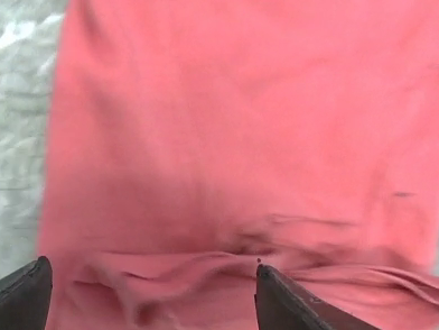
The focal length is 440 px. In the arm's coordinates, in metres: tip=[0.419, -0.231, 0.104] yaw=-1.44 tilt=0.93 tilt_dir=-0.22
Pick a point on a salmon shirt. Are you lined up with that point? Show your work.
Salmon shirt: pixel (261, 117)
Where the gripper would land if lowered vertically: (91, 251)
Error right in the picture ≈ 0.101 m
Error up in the picture ≈ 0.077 m
Picture right, in the arm's axes = (cos(yaw), sin(yaw)) = (cos(-1.44), sin(-1.44)) = (0.130, -0.991)
Picture up, in the arm's axes = (-sin(yaw), cos(yaw)) = (0.991, 0.130)
Move = error right × picture right + error up × picture up = 0.101 × (0.130, -0.991) + 0.077 × (0.991, 0.130) = (0.089, -0.090) m
New position = tip + move = (0.419, -0.231) + (0.089, -0.090) = (0.508, -0.321) m
Distance to move = √(0.089² + (-0.090)²) = 0.127 m
Lined up (within 0.02 m)? 0.127 ≥ 0.02, so no
